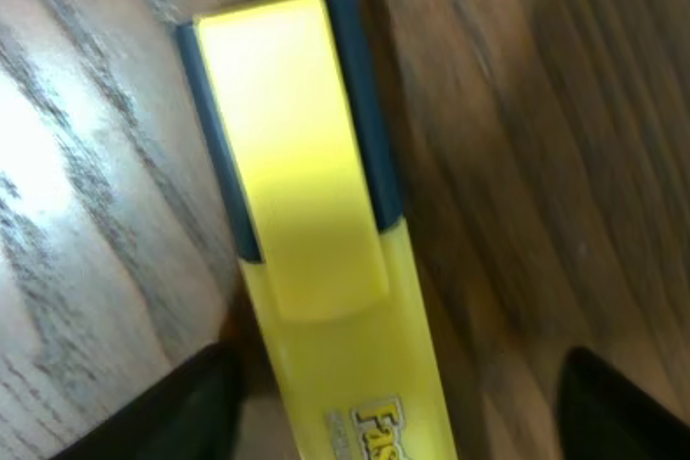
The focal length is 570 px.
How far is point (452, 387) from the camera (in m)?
0.105
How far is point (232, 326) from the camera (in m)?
0.095
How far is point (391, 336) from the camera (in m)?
0.083
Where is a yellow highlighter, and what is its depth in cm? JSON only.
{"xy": [277, 62], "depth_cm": 6.9}
